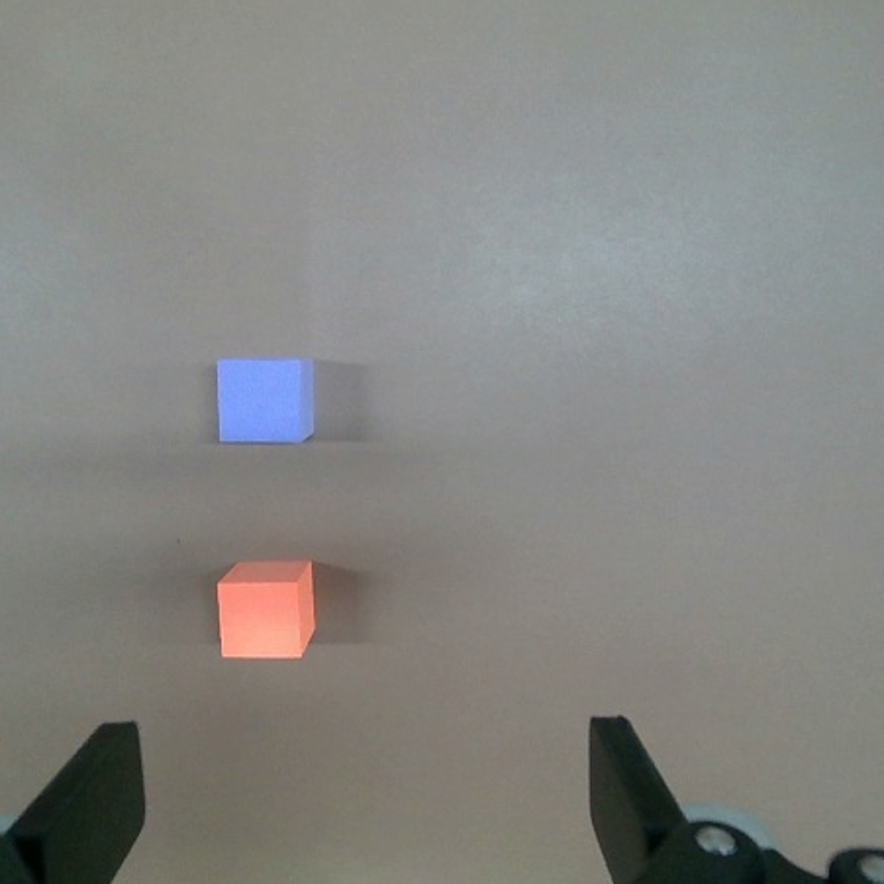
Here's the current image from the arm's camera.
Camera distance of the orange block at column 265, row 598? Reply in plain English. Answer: Estimated at 22.6 inches.
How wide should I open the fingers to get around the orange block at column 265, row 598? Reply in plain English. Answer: 2.8 inches
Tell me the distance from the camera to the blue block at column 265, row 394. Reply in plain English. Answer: Roughly 21.6 inches from the viewpoint.
